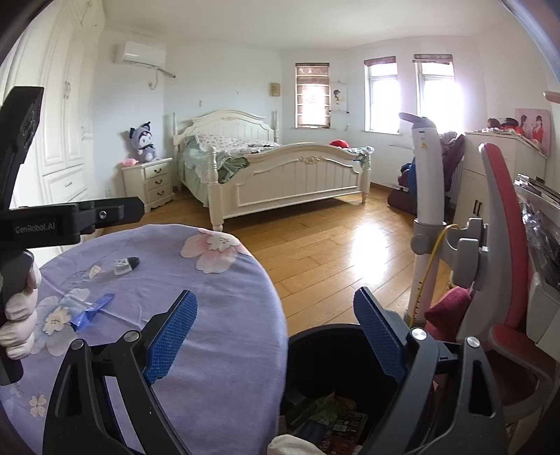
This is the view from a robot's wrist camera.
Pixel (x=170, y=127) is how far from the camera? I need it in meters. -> 2.74 meters
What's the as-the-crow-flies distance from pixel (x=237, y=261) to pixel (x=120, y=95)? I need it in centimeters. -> 295 centimeters
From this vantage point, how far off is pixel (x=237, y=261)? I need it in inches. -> 13 inches
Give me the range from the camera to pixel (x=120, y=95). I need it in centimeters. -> 175 centimeters
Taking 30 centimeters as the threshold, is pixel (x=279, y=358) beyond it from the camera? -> no
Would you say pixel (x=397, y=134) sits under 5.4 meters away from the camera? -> yes
